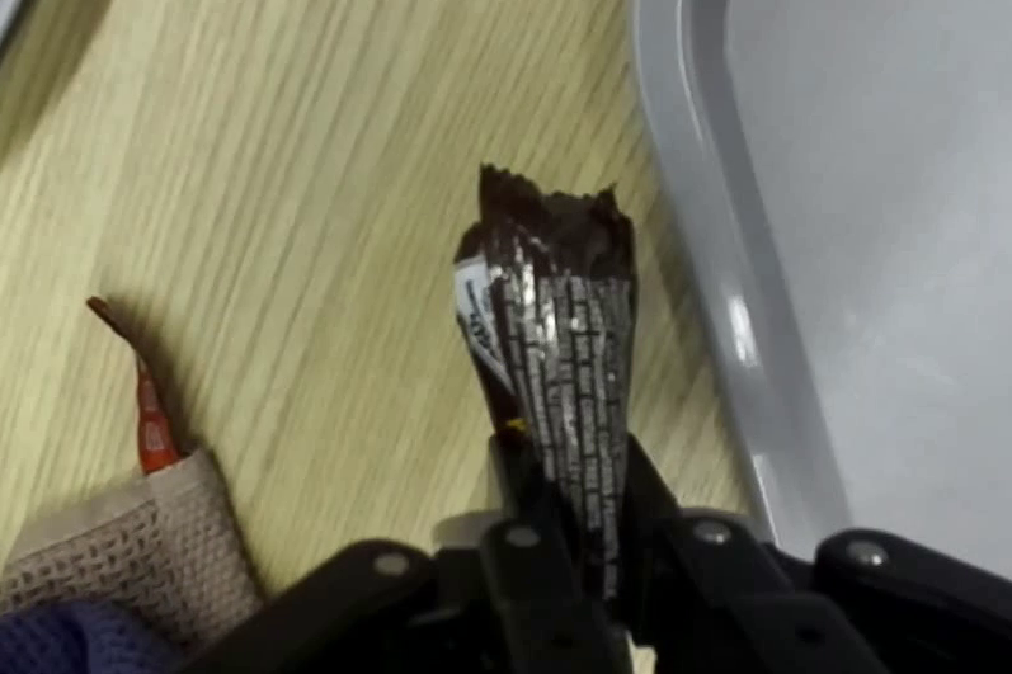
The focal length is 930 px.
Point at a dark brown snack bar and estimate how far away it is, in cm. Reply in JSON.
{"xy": [544, 255], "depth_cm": 13.8}
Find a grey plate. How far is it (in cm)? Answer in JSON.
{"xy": [922, 109], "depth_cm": 18.6}
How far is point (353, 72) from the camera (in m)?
0.20
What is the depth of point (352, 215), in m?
0.21
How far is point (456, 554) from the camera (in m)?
0.13
